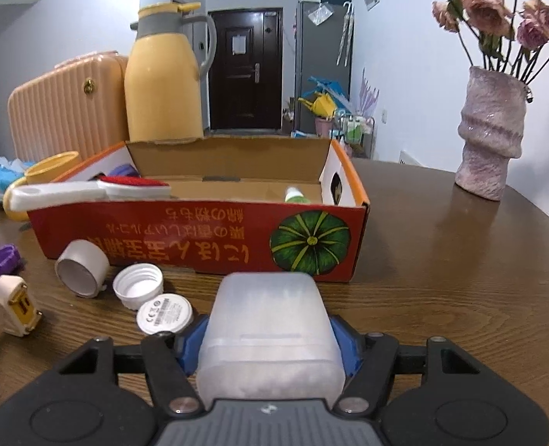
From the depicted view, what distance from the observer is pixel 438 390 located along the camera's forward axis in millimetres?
52

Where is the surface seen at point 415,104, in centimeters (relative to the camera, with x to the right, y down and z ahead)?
(67.8, -59.0, 120.5)

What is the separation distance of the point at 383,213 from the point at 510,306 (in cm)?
19.5

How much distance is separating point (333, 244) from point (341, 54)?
2943 mm

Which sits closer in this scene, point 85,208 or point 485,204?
point 85,208

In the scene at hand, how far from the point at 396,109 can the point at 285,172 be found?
4.491 ft

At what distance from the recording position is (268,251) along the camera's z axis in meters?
0.216

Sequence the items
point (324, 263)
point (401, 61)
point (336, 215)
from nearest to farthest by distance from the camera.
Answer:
point (336, 215) < point (324, 263) < point (401, 61)

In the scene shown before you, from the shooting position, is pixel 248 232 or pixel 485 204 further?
pixel 485 204

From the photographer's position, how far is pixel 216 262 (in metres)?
0.227

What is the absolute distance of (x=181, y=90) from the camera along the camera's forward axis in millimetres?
433

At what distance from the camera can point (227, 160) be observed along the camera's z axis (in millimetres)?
417

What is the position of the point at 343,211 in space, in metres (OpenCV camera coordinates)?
(0.047, -0.008, 0.195)

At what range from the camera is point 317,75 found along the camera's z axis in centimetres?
263.0

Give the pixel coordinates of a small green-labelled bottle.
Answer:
(295, 196)

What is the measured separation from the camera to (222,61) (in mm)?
4067

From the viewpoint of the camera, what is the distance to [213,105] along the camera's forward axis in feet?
14.401

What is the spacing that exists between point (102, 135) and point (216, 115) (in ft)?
14.383
